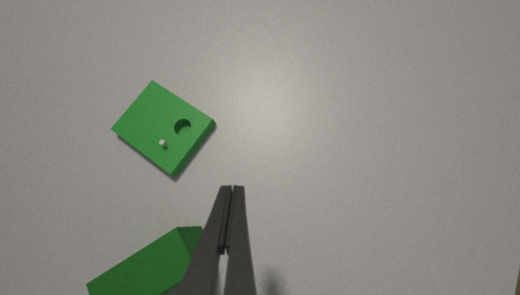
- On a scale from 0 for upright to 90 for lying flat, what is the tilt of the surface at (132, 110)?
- 90 degrees
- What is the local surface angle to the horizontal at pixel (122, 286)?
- 0 degrees
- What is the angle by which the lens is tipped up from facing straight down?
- 18 degrees
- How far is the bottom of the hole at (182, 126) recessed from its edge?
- 1cm
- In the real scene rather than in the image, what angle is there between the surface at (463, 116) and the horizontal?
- 0 degrees
